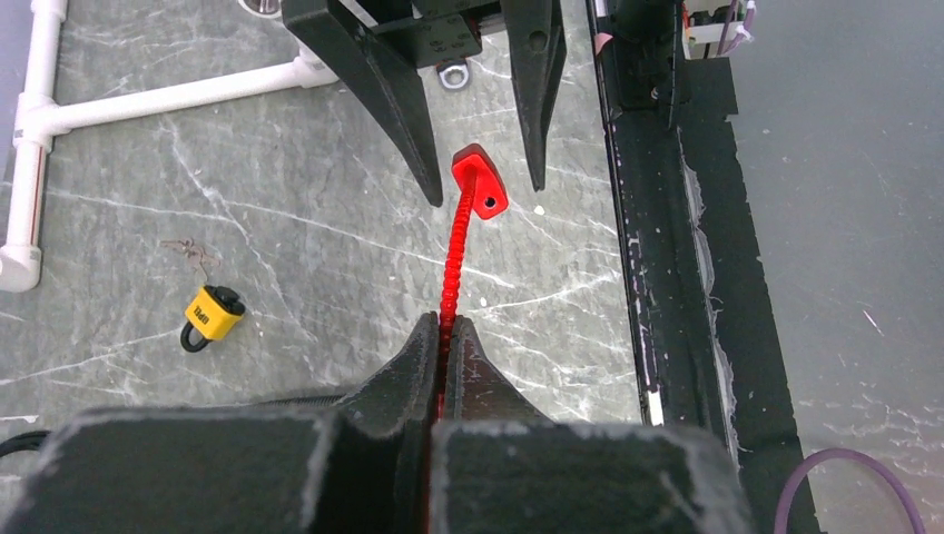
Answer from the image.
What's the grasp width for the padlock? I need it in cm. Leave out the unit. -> 4.7
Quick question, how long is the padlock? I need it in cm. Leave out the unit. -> 7.7
